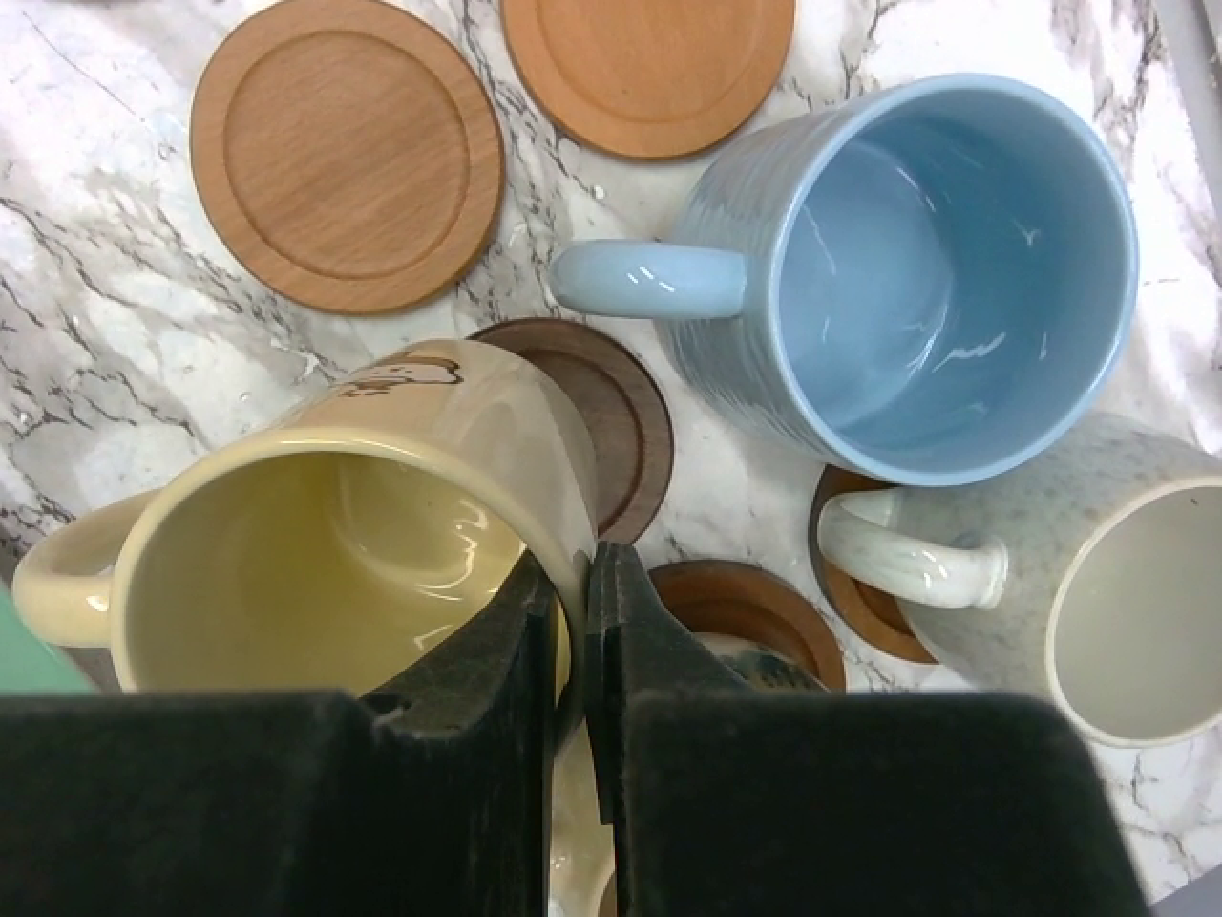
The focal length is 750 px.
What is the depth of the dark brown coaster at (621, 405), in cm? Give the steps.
True size: about 7.6 cm
Opposite edges: (537, 320), (658, 508)
Size in pixels = sqrt((658 - 537)^2 + (508 - 320)^2) = 224 px
Distance from the camera = focal length * true size / size in pixels = 750 * 7.6 / 224 = 25.4 cm
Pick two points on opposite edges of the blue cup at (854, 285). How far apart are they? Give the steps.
True size: about 9.0 cm
Opposite edges: (799, 120), (920, 484)
Size in pixels = sqrt((920 - 799)^2 + (484 - 120)^2) = 384 px
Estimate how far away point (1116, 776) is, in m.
0.33
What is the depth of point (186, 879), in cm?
2.9
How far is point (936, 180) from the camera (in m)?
0.22
